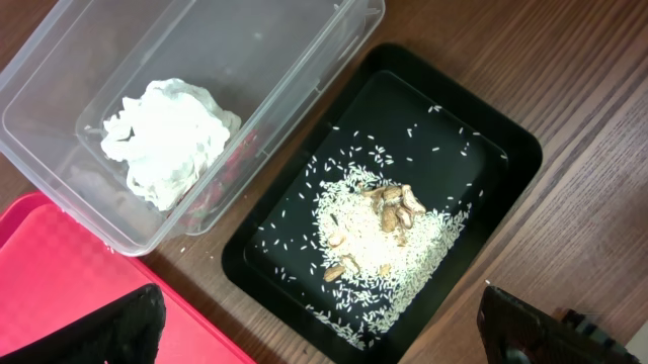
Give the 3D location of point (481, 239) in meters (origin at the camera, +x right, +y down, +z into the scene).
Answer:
(0.149, 0.054, 0.303)

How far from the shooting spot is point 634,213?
319 mm

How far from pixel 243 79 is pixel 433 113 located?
20.1cm

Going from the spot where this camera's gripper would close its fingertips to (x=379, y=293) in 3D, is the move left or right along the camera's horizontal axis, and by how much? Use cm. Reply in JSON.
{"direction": "right", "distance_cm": 5.8}

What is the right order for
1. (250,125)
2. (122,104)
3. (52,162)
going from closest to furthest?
(250,125) → (52,162) → (122,104)

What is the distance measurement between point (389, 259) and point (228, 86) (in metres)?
0.24

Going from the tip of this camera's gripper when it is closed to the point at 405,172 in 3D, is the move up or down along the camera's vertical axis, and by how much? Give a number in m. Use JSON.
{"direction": "up", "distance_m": 0.044}

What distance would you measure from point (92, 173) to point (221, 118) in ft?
0.47

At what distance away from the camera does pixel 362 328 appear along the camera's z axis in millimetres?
325

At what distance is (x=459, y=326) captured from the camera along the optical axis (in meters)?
0.32

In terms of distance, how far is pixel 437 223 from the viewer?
326 millimetres

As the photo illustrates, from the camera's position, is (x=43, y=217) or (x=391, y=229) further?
(x=43, y=217)

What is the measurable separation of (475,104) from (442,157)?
0.192ft

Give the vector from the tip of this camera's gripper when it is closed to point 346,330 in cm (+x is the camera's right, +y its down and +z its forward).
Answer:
(2.6, 11.4, 23.2)

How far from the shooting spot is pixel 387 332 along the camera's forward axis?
1.061ft

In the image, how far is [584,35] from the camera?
1.090 feet

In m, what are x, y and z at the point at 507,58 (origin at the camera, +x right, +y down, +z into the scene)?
(0.192, -0.127, 0.335)

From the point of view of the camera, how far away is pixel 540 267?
1.056 ft

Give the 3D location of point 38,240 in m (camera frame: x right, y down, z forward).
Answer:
(-0.305, 0.064, 0.352)

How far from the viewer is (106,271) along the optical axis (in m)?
0.34

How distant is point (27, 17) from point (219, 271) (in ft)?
1.18

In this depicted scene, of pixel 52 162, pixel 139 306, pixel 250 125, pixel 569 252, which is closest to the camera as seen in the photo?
pixel 139 306

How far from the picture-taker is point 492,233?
294mm

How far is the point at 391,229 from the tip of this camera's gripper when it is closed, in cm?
23.5

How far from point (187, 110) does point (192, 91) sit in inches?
1.12

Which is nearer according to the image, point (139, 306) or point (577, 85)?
point (139, 306)

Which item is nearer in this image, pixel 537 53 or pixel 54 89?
pixel 54 89
